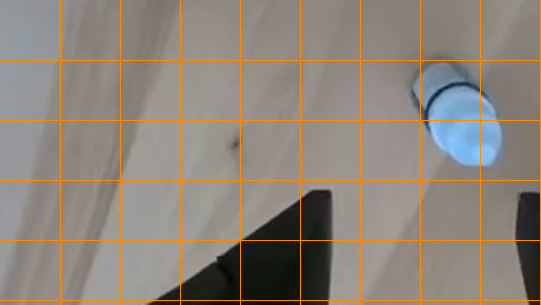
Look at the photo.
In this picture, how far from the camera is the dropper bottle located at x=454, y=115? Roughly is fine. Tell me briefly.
In this image, the depth of the dropper bottle located at x=454, y=115 is roughly 5 inches.

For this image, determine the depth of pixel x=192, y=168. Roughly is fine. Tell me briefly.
The camera is separated from pixel x=192, y=168 by 7 inches.

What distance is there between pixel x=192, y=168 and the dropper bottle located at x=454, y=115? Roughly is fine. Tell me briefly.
Pixel x=192, y=168 and the dropper bottle located at x=454, y=115 are 3 inches apart.

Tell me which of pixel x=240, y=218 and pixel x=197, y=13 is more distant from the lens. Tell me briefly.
Comparing how far pixel x=240, y=218 and pixel x=197, y=13 are from the camera, the farther is pixel x=240, y=218.

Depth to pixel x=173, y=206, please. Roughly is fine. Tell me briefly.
In this image, the depth of pixel x=173, y=206 is roughly 8 inches.

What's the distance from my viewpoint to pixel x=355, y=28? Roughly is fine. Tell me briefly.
The camera sees pixel x=355, y=28 at a depth of 7 inches.

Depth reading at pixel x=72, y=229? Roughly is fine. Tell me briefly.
Along the camera's viewing axis, pixel x=72, y=229 is 8 inches out.

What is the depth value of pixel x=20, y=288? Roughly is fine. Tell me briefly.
The camera sees pixel x=20, y=288 at a depth of 8 inches.

